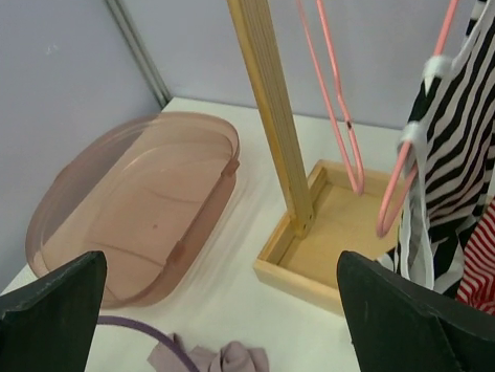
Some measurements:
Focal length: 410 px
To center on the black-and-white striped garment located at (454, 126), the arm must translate right.
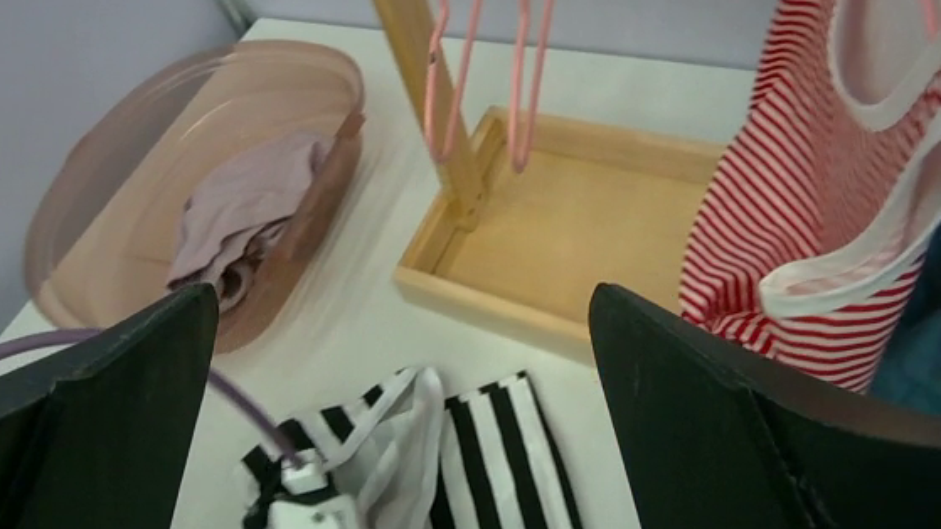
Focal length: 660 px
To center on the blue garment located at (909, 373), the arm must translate right.
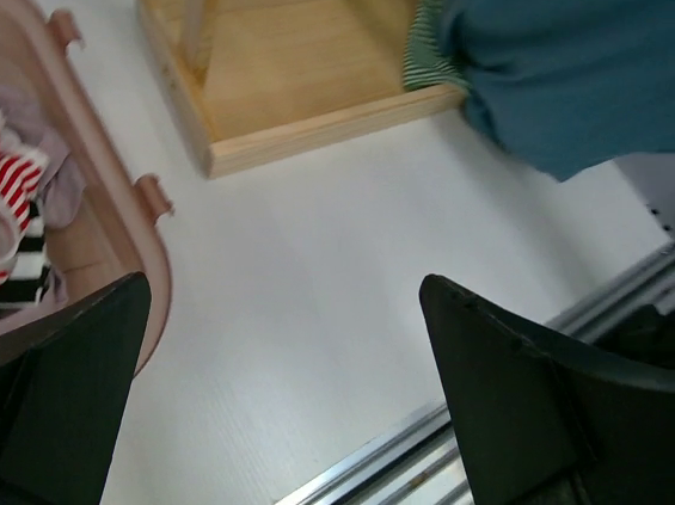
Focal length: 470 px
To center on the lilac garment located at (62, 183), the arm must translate left.
